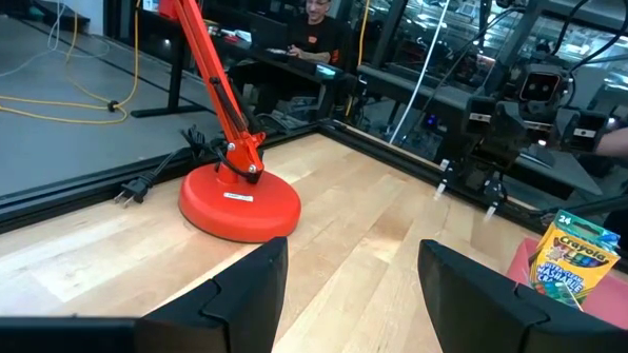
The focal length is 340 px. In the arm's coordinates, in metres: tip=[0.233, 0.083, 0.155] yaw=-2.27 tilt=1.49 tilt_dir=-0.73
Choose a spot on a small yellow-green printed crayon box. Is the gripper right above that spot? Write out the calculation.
Small yellow-green printed crayon box: pixel (575, 257)
Where the gripper would land: below the picture
Offset right in the picture ≈ 0.346 m
Offset up in the picture ≈ 0.252 m
Picture right, in the arm's axes = (cos(yaw), sin(yaw)) = (cos(-2.27), sin(-2.27)) = (-0.644, -0.765)
Picture up, in the arm's axes = (-sin(yaw), cos(yaw)) = (0.765, -0.644)
Move = offset right × picture right + offset up × picture up = 0.346 × (-0.644, -0.765) + 0.252 × (0.765, -0.644) = (-0.030, -0.427) m
Target = tip + move = (0.233, 0.083) + (-0.030, -0.427) = (0.203, -0.344) m
Distance to move = √((-0.030)² + (-0.427)²) = 0.428 m
Lined up (within 0.02 m)? 0.428 ≥ 0.02, so no
